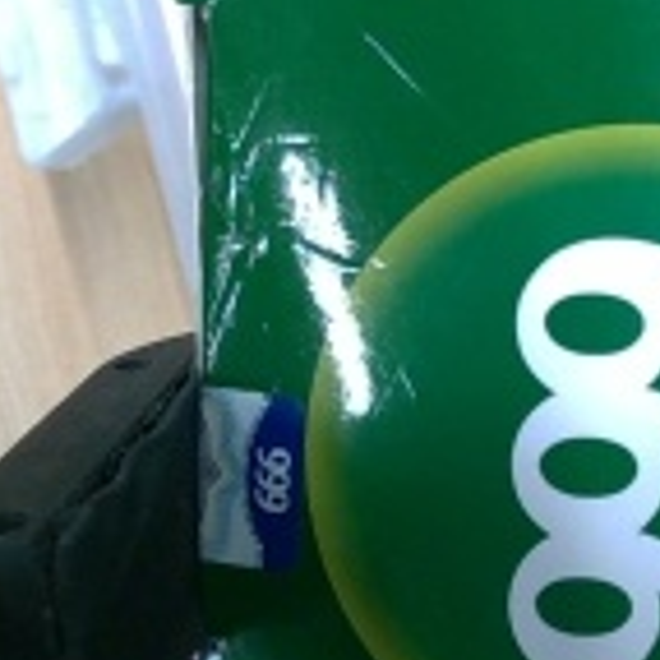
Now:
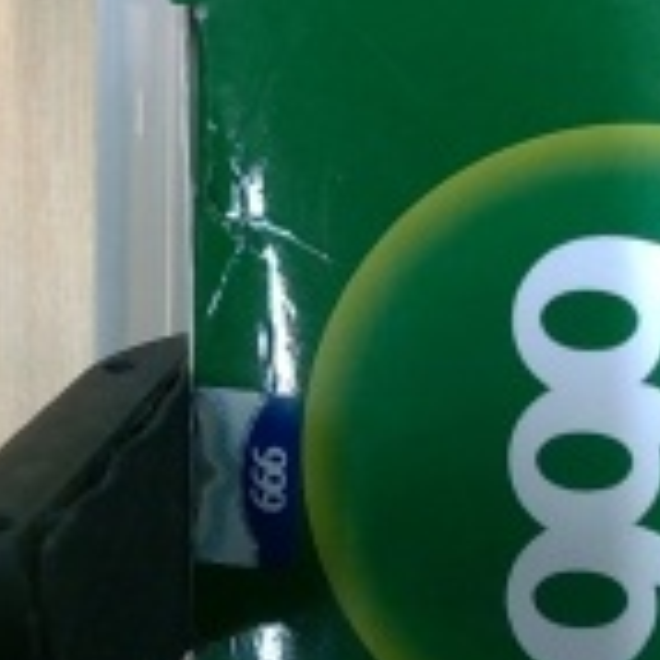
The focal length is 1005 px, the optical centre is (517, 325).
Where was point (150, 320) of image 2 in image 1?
hidden
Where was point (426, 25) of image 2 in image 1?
moved
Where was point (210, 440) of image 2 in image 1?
moved
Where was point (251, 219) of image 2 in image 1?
moved
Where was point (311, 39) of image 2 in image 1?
moved
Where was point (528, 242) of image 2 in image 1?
moved
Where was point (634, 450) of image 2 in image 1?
moved
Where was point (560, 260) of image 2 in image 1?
moved
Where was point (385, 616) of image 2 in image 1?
moved
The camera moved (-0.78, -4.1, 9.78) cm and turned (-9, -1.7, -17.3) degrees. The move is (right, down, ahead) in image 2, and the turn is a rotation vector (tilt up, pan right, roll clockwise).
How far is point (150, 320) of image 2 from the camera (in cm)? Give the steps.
In image 1: hidden, so can't triangulate
Depth by eye ≈ 20.1 cm
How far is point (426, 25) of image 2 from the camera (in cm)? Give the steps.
In image 1: it moved, so can't triangulate
Depth by eye ≈ 7.7 cm
